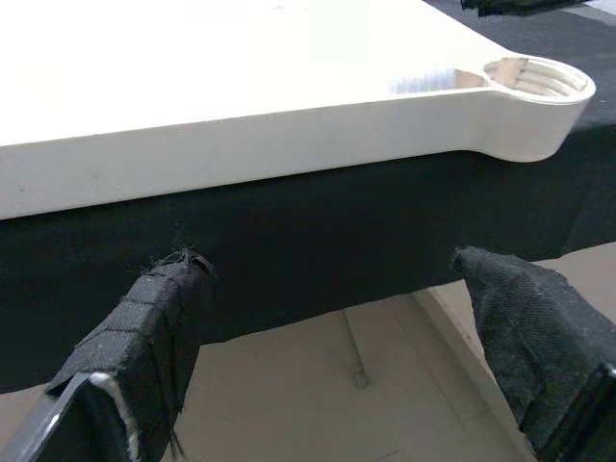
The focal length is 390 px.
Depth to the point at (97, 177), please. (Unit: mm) 152
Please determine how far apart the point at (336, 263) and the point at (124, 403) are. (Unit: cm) 15.4
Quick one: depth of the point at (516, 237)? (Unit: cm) 23.9
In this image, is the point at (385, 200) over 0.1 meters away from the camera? Yes
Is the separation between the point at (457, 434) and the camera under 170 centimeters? Yes
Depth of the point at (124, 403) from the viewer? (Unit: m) 0.062
